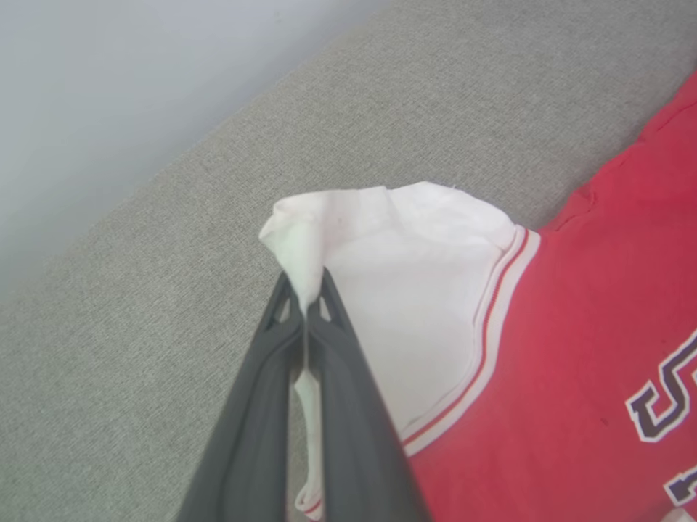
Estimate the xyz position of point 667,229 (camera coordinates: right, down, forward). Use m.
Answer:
(0.188, -0.019, 0.217)

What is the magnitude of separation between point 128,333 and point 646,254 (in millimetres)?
320

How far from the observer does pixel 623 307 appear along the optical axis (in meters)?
0.20

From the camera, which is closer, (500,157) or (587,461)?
(587,461)

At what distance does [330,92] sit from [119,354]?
0.25m

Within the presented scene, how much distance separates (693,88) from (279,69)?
15.34 inches

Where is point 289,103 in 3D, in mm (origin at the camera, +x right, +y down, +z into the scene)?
(-49, -130, 285)

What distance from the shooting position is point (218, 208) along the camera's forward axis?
0.821 ft

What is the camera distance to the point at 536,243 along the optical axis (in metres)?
0.21

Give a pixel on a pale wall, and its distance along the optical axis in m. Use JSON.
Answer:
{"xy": [1, 109], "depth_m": 0.259}

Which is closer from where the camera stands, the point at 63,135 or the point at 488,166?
the point at 488,166

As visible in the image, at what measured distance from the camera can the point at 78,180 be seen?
348 millimetres

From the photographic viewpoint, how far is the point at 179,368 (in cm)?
21.0

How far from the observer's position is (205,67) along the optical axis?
36.1 cm

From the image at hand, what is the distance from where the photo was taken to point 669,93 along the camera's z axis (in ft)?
0.83

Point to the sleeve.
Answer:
[414,291]

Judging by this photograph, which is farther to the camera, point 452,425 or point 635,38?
point 635,38

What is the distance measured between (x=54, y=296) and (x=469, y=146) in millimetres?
316

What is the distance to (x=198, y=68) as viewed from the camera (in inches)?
14.06
